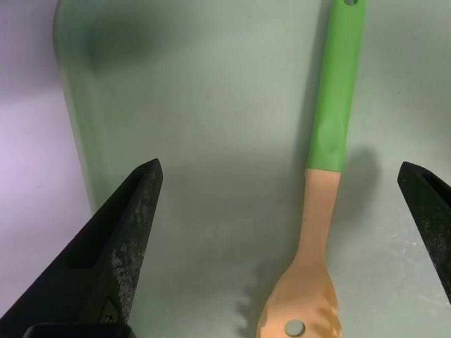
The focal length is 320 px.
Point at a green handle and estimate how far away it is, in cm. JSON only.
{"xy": [345, 30], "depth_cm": 12.9}
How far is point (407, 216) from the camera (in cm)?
14.5
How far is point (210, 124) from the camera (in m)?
0.147
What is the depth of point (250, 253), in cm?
15.0
